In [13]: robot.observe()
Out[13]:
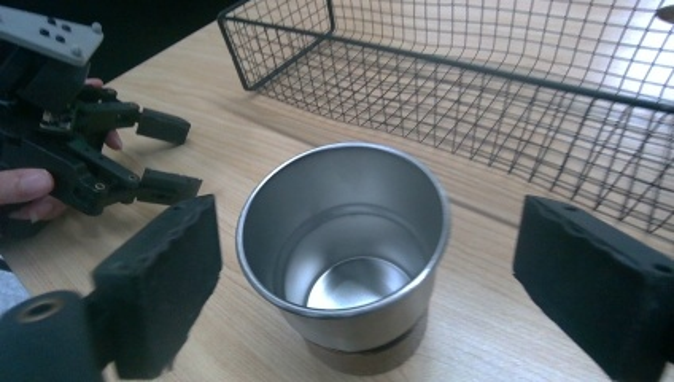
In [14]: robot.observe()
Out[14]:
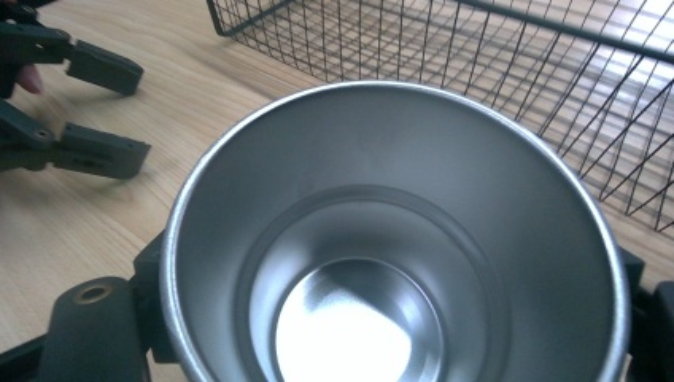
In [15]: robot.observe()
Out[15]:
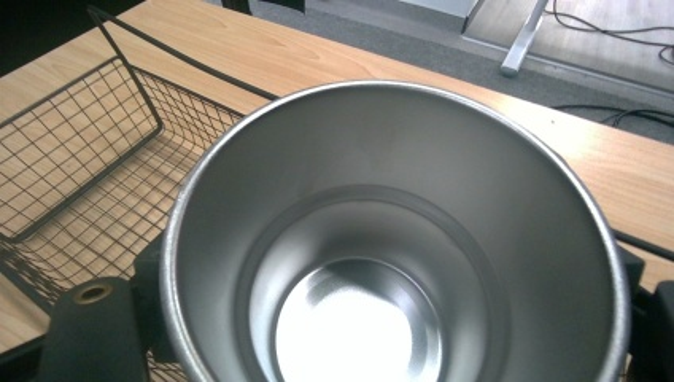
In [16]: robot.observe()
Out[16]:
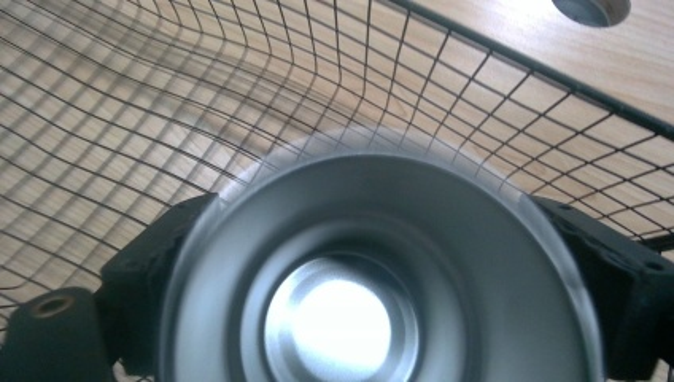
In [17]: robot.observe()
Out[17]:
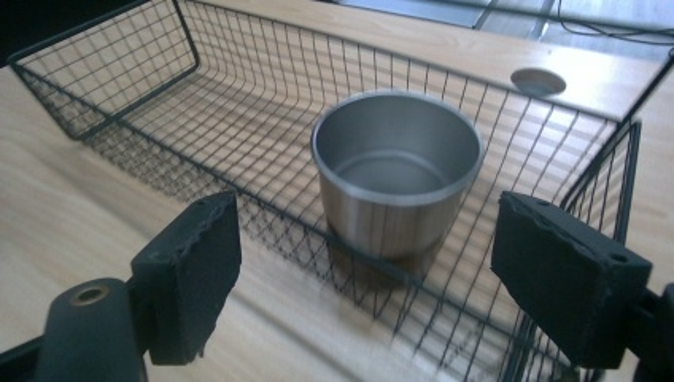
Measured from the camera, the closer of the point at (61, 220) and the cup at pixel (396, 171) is the cup at pixel (396, 171).
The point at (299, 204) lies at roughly 0.246 m from the camera.
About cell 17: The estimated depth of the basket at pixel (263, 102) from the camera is 0.331 m.
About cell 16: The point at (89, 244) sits 0.149 m from the camera.
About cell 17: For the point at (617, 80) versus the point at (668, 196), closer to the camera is the point at (668, 196).
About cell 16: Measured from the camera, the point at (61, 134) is 0.168 m away.
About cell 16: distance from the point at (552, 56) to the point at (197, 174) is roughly 0.204 m
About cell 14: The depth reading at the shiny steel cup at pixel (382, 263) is 0.122 m.
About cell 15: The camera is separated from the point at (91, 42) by 0.432 m.
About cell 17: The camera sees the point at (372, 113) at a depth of 0.200 m.
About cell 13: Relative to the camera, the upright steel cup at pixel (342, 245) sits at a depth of 0.193 m.
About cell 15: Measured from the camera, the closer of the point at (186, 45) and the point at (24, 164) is the point at (24, 164).
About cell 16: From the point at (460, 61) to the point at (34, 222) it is 0.223 m.
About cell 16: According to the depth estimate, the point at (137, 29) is 0.191 m from the camera.
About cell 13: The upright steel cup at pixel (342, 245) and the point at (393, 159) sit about 0.066 m from each other.
